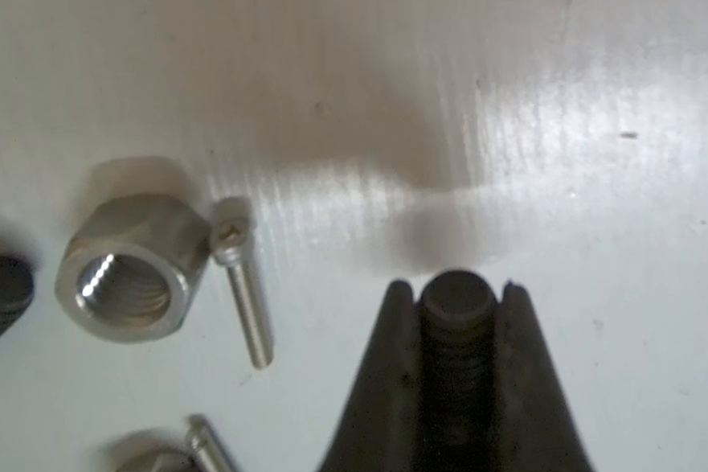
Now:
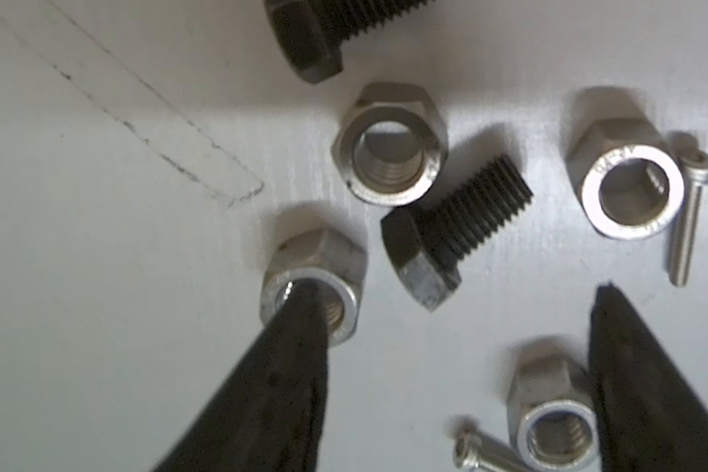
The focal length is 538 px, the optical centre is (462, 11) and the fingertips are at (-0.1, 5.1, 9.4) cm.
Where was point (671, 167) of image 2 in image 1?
[161, 263]
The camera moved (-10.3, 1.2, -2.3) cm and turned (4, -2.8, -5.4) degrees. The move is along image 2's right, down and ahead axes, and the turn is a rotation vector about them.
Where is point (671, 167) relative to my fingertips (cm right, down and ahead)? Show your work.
In image 1: (161, 263)
Lens distortion: small
Without the rotation = (161, 263) rotated by (-4, 2.8, 5.4) degrees = (161, 274)
Parallax in x = 161 - 671 = -510 px
Pixels from centre = 161 - 462 = -301 px
Depth = (focal length · move right - pixels from centre · move ahead) / parallax = (538 · (-10.3) - (-301) · (-2.3)) / (-510) = (-5541.4 - 692.3) / (-510) = -6233.7 / (-510) = 12.2 cm
Right of the camera ≈ 4.8 cm
Down from the camera ≈ 3.3 cm
From the fingertips = (right, down, depth) - fingertips = (4.8, 3.3, 12.2) - (-0.1, 5.1, 9.4) = (4.9, -1.8, 2.8) cm
Is that point where the fingertips would close? no
